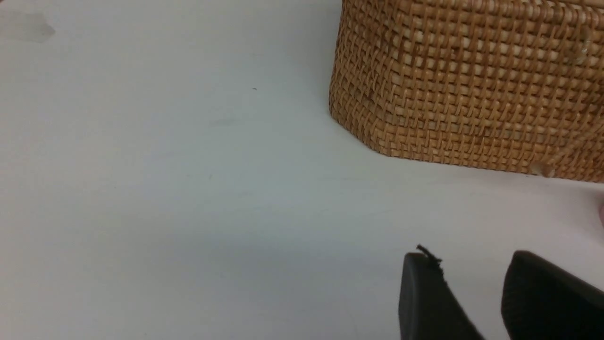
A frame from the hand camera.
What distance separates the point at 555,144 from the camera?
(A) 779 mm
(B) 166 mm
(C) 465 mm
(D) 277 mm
(D)

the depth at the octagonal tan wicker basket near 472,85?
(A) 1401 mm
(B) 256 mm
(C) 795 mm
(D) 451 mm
(B)

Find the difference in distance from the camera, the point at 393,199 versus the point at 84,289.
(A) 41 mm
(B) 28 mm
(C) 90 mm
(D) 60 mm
(D)

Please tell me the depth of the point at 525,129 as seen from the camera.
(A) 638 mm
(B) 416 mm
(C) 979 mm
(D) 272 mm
(D)

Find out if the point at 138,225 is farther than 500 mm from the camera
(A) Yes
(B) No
(B)

